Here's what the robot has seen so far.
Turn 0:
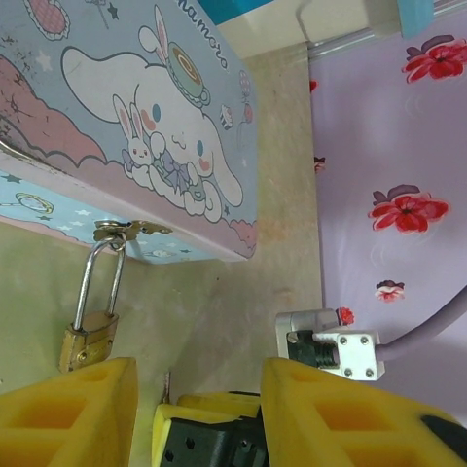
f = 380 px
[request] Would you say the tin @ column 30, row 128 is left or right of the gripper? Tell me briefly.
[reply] Left, judging by the image.
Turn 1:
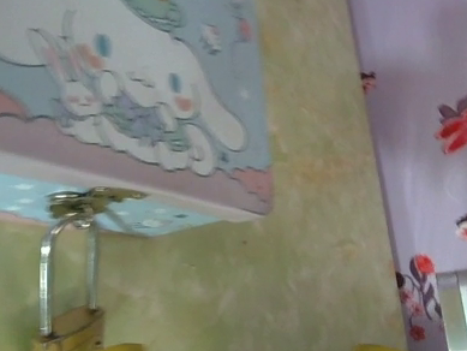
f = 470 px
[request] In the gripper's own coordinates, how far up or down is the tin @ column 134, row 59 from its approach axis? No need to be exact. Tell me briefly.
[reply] A correction of 3 centimeters up.
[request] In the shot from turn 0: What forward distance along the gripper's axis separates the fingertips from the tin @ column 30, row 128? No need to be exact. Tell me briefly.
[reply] Roughly 4 centimeters.
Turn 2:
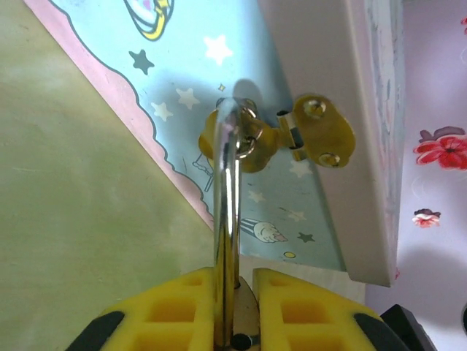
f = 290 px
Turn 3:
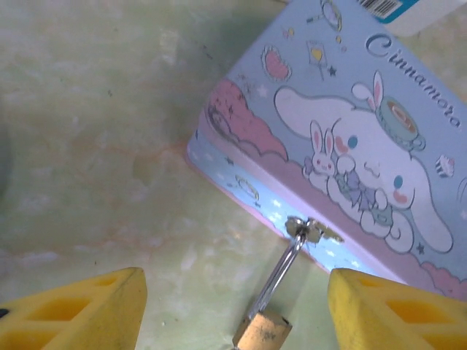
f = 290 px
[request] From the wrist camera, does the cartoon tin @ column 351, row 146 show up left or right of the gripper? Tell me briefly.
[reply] right
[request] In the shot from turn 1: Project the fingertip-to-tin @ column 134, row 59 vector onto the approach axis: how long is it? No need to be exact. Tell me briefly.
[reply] About 10 centimeters, forward only.
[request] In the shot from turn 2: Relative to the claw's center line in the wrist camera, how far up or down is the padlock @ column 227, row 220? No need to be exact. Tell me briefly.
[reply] Should be 3 centimeters up.
